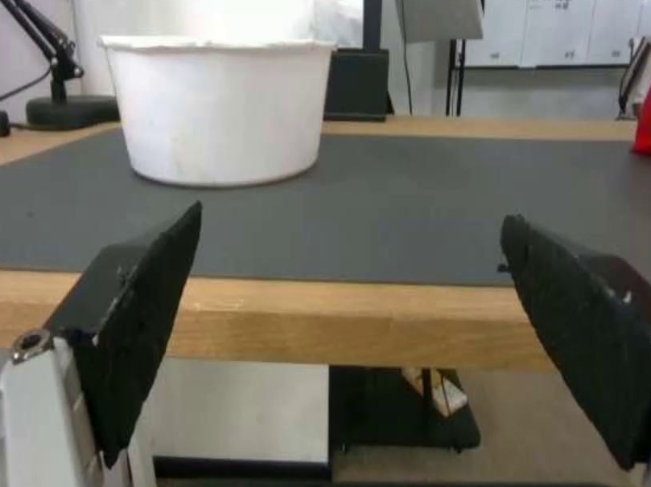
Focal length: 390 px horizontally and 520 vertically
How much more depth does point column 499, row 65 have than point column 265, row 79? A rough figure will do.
Looks like 91 in.
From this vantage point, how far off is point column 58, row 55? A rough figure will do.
That's 24 in.
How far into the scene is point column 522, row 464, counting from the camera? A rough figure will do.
45 in from the camera.
